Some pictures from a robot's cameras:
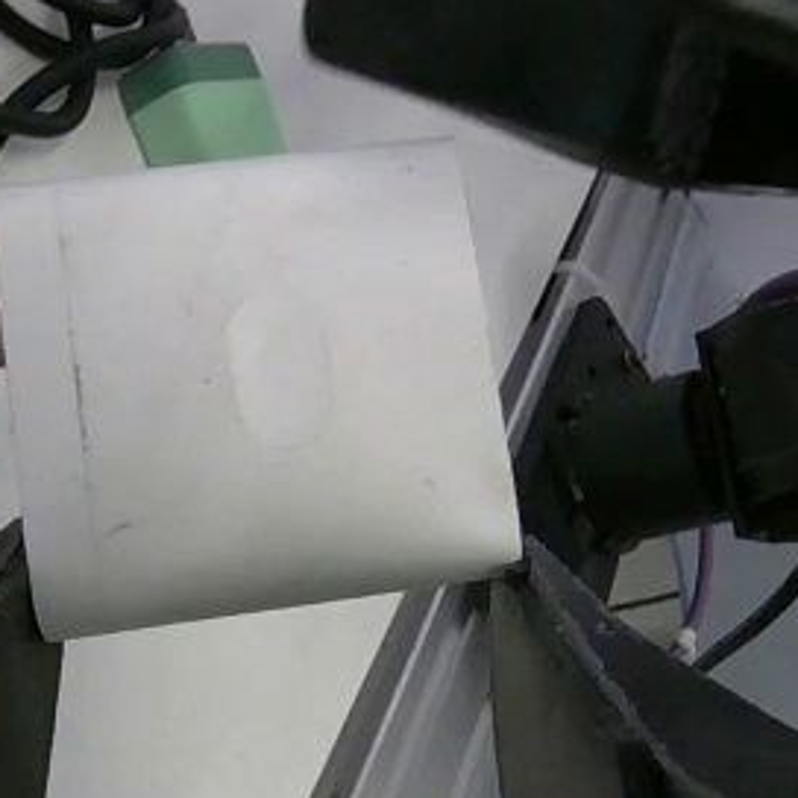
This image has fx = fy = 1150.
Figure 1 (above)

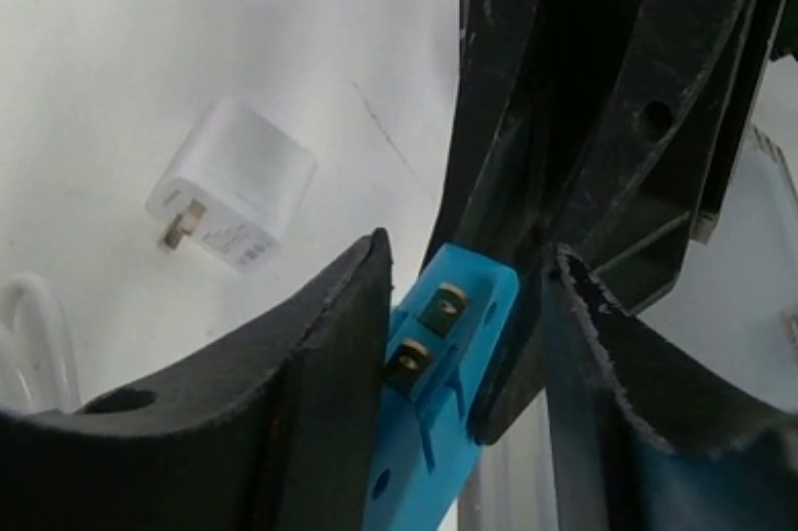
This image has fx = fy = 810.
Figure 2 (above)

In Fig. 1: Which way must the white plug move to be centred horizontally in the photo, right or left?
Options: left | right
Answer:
right
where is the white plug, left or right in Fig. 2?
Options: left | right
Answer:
left
